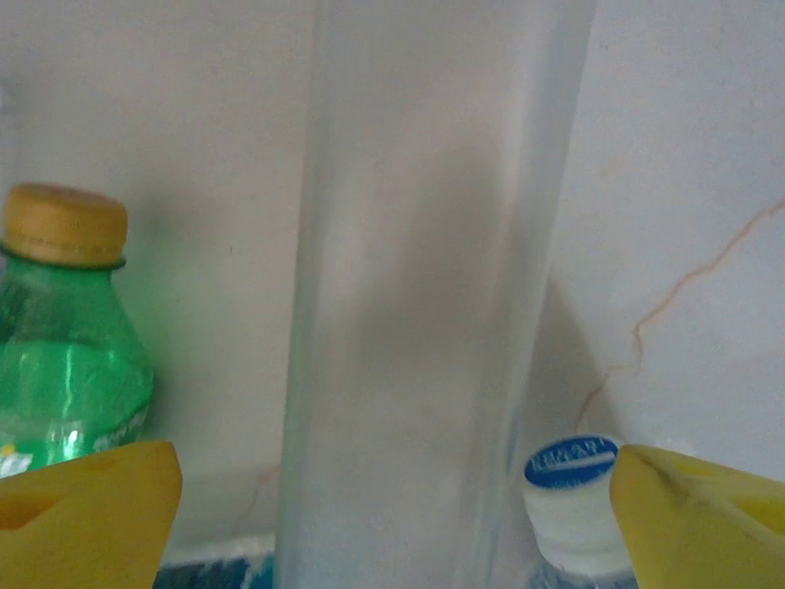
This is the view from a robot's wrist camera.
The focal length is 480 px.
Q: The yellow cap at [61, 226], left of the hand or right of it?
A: left
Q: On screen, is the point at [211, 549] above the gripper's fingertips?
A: no
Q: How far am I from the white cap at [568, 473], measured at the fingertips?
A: 5.0 cm
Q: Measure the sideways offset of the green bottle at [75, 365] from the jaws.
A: left by 9.3 cm
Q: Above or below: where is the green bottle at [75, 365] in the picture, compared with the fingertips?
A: above
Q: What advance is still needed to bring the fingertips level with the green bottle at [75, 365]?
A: 4.4 cm
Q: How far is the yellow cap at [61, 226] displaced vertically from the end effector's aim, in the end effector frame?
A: up by 3.1 cm
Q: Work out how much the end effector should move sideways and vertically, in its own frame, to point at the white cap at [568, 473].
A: right by 4.3 cm; down by 2.0 cm
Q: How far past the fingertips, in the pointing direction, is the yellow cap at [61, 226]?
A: 5.3 cm
